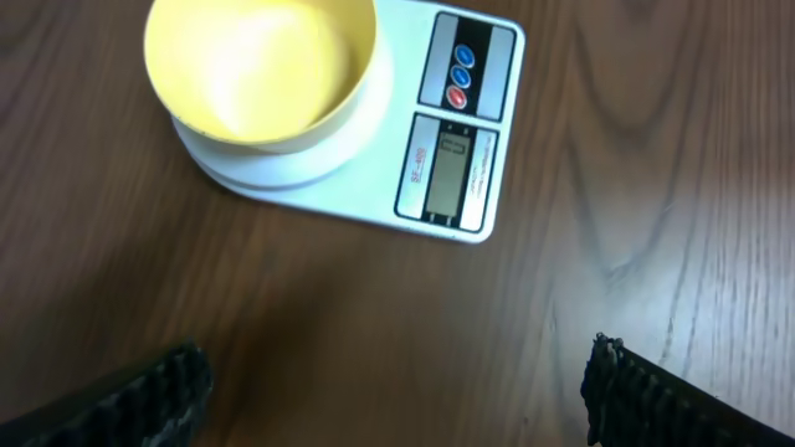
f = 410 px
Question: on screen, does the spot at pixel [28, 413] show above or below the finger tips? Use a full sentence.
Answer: In the camera image, the spot at pixel [28, 413] is below the finger tips.

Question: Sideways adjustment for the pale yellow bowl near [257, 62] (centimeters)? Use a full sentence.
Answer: The left/right displacement of the pale yellow bowl near [257, 62] relative to the tool tip is 8.6 cm left.

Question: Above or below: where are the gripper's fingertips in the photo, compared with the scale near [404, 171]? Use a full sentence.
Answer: The gripper's fingertips appear below the scale near [404, 171] in the photo.

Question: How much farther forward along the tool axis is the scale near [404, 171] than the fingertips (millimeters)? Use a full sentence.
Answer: Projected onto the approach axis, the distance from the fingertips to the scale near [404, 171] comes to 168 mm.

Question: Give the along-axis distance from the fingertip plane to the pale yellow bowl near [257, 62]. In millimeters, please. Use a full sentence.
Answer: Moving straight along its axis, the tool tip reaches the level of the pale yellow bowl near [257, 62] after 191 mm.

